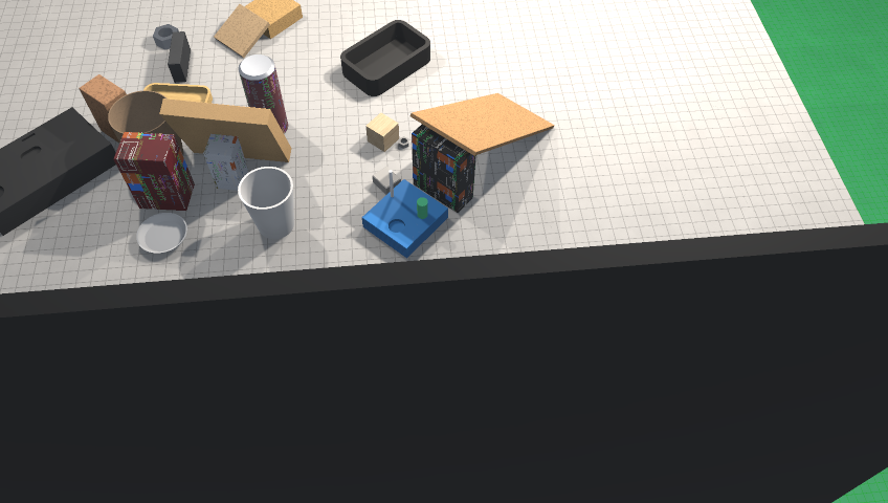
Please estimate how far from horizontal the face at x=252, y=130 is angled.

71 degrees

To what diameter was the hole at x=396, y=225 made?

24 millimetres

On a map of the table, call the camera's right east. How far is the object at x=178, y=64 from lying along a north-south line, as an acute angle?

7 degrees

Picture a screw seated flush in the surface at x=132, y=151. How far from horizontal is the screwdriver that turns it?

90 degrees

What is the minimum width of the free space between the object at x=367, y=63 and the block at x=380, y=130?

72 millimetres

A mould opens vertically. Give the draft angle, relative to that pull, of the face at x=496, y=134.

60 degrees

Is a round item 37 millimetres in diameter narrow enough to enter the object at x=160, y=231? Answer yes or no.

Yes

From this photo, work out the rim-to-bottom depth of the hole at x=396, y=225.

5 millimetres

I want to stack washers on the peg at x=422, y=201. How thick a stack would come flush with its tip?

30 millimetres

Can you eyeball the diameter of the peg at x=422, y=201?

16 millimetres

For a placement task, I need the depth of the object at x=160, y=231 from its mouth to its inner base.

9 millimetres

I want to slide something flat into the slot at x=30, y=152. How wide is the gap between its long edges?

17 millimetres

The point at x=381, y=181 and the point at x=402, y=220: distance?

83 millimetres

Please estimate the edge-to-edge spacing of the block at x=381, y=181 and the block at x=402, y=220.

7 millimetres

